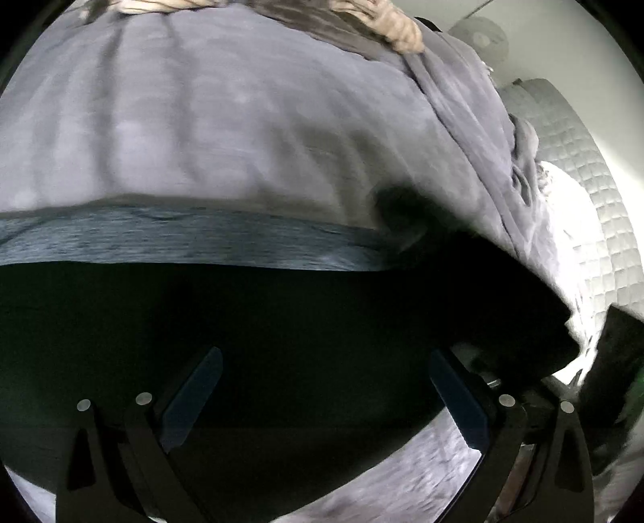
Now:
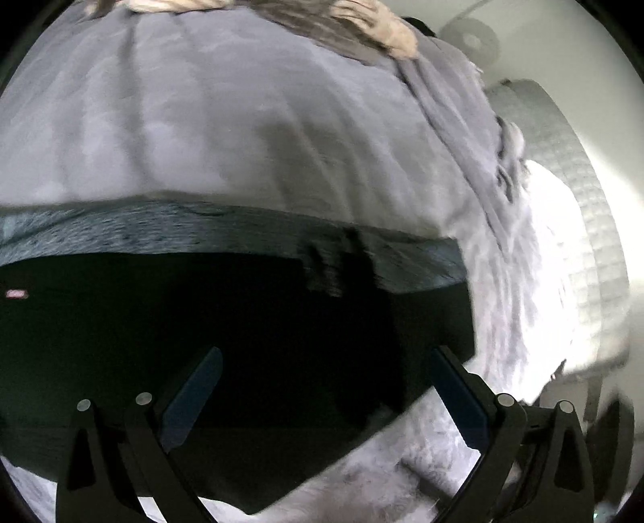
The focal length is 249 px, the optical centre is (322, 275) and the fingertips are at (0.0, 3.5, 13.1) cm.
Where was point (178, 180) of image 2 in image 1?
[141, 181]
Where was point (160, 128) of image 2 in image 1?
[129, 128]
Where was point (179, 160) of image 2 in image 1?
[144, 160]
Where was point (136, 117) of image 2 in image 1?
[107, 118]
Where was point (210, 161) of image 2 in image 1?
[178, 160]
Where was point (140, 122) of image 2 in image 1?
[110, 123]
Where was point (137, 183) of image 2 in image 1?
[100, 187]
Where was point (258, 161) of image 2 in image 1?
[232, 156]
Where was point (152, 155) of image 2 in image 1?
[118, 157]
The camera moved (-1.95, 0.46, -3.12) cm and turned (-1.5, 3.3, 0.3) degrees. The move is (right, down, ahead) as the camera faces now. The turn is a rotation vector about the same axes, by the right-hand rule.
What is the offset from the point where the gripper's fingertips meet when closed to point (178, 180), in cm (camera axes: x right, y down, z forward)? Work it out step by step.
In image 1: (141, 181)
Lens distortion: too large to triangulate
Depth ~ 13.6 cm
Right of the camera ~ -9.5 cm
Down from the camera ~ -6.3 cm
From the fingertips = (right, down, depth) - fingertips = (-9.5, -6.3, 13.6) - (0.0, 3.5, 13.1) = (-9.5, -9.8, 0.5) cm
Between the fingers? no
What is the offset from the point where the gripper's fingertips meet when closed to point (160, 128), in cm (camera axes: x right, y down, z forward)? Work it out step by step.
In image 1: (129, 128)
Lens distortion: too large to triangulate
Depth ~ 12.8 cm
Right of the camera ~ -11.7 cm
Down from the camera ~ -10.7 cm
From the fingertips = (right, down, depth) - fingertips = (-11.7, -10.7, 12.8) - (0.0, 3.5, 13.1) = (-11.7, -14.2, -0.3) cm
Between the fingers? no
